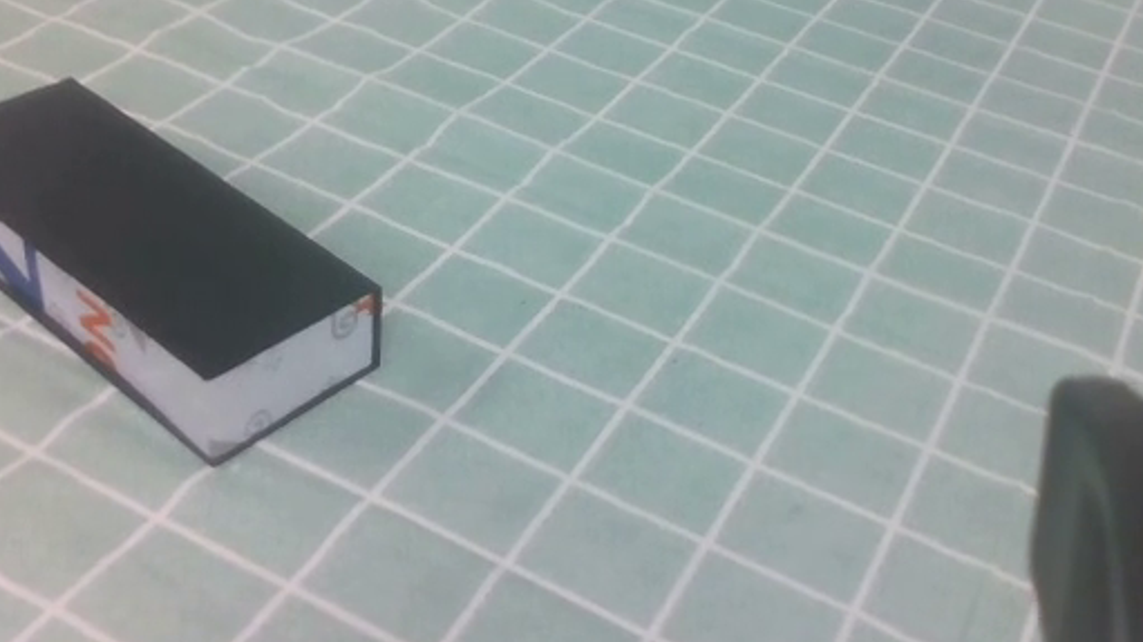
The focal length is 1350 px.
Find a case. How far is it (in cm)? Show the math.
Location: (142, 260)
Edges: (70, 346), (214, 174)
Apparent size = √((214 − 70)² + (346 − 174)²) = 224 px
Actual size ≈ 7.3 cm
Depth = focal length × actual size / apparent size = 1350 × 7.3 / 224 = 44.0 cm
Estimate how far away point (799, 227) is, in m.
0.564
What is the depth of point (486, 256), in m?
0.523
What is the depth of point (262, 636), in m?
0.377
